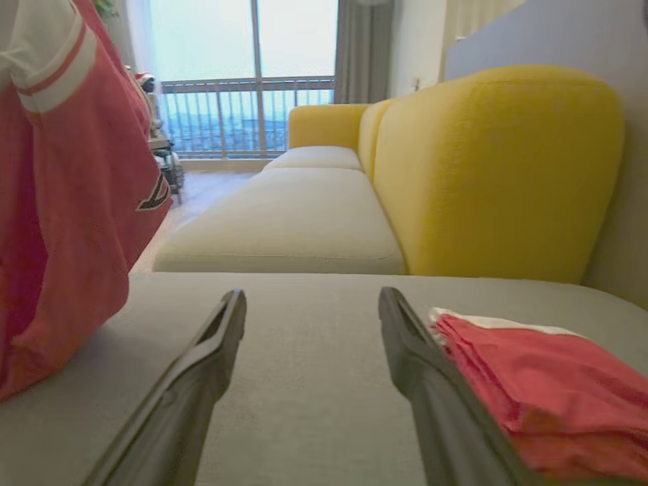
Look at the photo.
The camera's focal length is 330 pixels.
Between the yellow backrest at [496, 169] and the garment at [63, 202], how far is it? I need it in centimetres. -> 59.3
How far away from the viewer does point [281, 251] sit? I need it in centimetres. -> 70.0
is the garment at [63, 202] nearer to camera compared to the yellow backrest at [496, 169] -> Yes.
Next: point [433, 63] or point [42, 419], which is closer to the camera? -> point [42, 419]
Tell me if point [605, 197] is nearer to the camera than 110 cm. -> Yes.
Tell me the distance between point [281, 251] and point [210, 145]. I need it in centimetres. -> 386.6
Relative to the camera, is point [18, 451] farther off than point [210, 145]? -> No.
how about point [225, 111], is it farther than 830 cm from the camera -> No.
